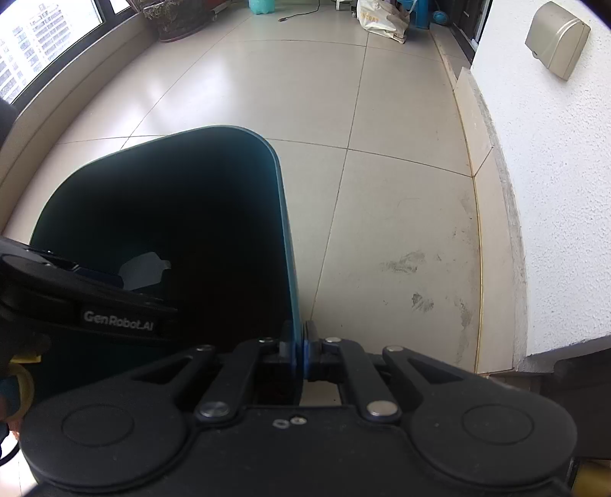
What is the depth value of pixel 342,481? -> ~3.8 cm.
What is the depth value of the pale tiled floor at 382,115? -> ~58.3 cm.
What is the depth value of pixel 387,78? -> ~64.9 cm.
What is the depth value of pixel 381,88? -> ~62.9 cm.
